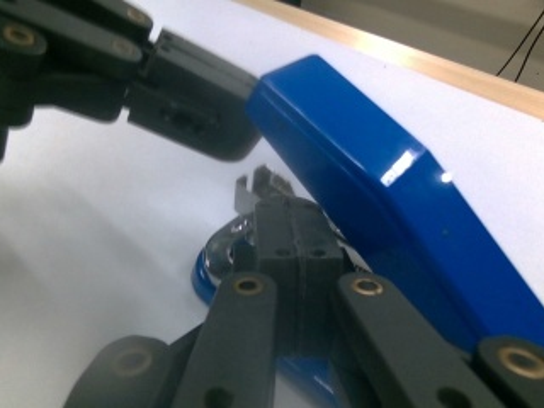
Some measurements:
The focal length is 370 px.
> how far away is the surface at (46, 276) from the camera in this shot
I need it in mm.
138 mm.
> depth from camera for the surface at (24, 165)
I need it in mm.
181 mm.
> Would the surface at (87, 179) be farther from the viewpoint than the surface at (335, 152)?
Yes.
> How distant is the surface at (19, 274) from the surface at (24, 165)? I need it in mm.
71 mm.
